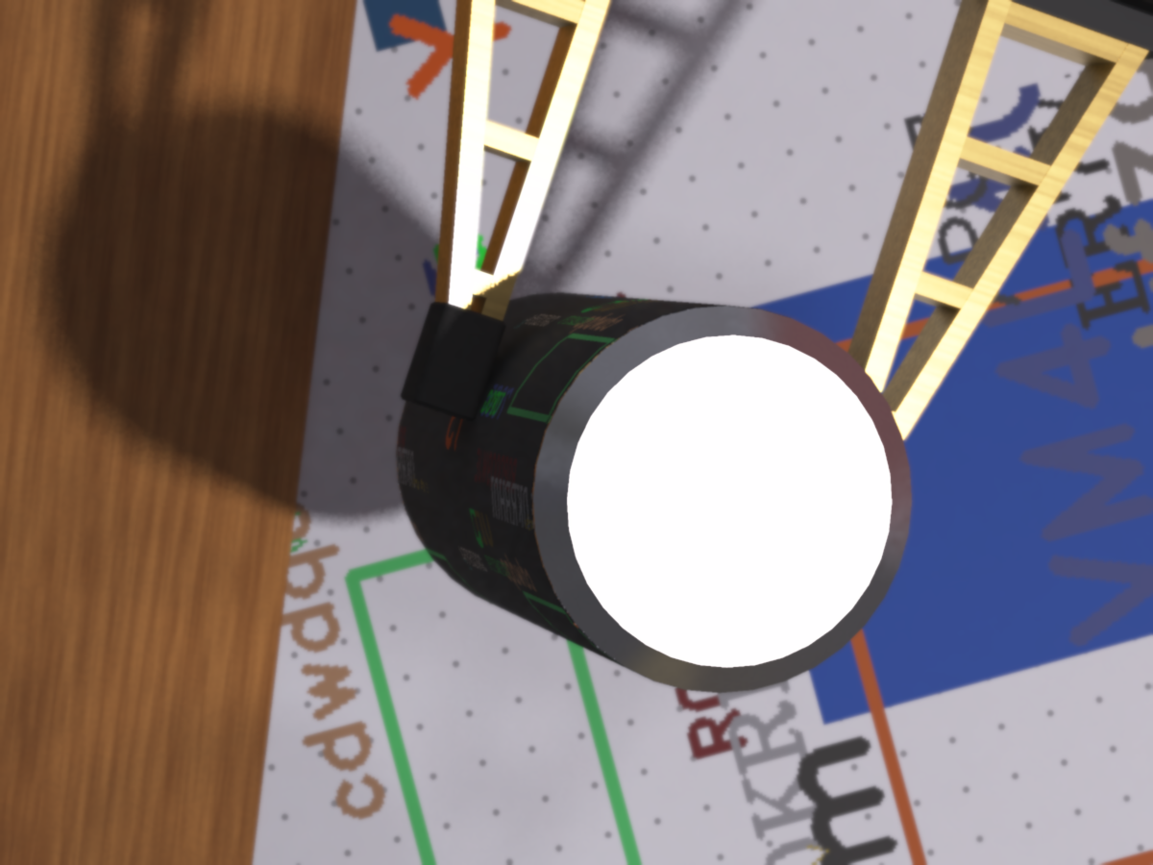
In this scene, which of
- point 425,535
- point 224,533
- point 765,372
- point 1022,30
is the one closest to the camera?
point 765,372

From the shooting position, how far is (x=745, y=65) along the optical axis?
35.22 inches

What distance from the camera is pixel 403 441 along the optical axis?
2.435 ft

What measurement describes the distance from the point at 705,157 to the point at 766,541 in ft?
0.900

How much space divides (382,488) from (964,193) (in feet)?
0.414

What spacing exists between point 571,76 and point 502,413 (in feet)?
0.178

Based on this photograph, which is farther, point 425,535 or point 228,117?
point 228,117

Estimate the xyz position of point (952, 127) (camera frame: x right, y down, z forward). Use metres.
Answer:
(0.056, -0.046, 0.691)

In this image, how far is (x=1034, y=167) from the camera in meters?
0.694

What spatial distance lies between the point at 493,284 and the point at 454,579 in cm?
7.9

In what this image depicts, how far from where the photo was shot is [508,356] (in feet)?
2.246

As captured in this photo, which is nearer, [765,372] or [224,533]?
[765,372]

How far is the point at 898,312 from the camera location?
691 millimetres

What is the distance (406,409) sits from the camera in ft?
2.443

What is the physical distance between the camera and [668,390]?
0.624 m

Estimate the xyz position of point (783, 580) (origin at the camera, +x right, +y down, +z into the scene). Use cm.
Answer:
(2.8, 2.0, 62.8)

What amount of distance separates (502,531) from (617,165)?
24.9 centimetres

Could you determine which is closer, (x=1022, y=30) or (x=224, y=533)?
(x=1022, y=30)

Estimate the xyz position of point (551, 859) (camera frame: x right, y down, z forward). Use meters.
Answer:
(-0.005, 0.082, 0.884)

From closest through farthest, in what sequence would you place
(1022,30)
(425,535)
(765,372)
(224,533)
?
(765,372), (1022,30), (425,535), (224,533)

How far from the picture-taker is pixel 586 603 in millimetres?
625

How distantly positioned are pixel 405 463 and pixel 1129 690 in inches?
8.13

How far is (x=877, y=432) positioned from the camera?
0.630 meters
